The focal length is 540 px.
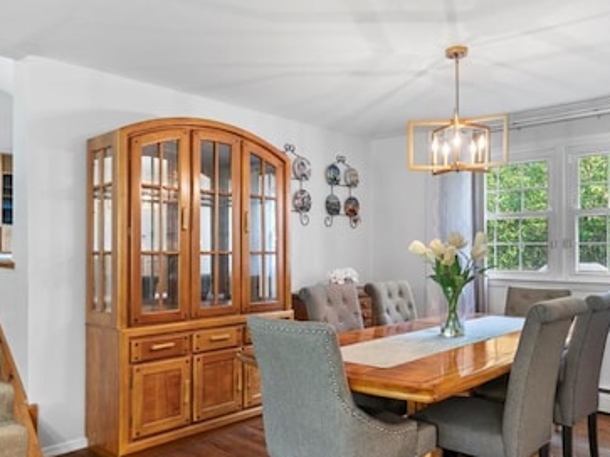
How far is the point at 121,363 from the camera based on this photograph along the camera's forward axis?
3.07m

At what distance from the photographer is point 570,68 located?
132 inches

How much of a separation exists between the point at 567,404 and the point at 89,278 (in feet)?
9.17

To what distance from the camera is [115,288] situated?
124 inches

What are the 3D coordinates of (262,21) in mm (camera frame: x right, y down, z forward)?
(-203, -1007, 2682)

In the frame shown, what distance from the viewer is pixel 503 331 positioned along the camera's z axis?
9.76 feet

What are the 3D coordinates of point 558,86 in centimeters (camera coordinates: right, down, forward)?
(174, -97, 373)

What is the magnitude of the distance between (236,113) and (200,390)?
2170 millimetres

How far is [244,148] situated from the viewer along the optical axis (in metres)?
3.82

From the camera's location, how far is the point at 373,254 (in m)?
5.56

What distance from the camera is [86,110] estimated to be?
350cm

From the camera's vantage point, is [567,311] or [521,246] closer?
[567,311]

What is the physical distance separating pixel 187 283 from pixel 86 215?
77cm

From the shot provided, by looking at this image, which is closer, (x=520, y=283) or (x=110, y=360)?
(x=110, y=360)

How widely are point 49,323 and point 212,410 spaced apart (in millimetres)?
1146

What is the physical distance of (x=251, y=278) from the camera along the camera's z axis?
152 inches

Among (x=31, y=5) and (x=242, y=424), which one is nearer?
(x=31, y=5)

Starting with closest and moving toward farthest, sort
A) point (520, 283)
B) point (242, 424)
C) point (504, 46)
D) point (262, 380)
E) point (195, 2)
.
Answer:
point (262, 380)
point (195, 2)
point (504, 46)
point (242, 424)
point (520, 283)

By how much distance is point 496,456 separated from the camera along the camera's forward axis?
2.09 meters

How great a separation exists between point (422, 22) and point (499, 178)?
2.39 meters

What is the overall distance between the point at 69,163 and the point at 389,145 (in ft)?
10.3

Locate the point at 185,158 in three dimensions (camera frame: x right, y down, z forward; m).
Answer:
(-0.75, -0.44, 3.46)

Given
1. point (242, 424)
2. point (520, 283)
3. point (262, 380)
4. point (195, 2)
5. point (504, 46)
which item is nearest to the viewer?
point (262, 380)
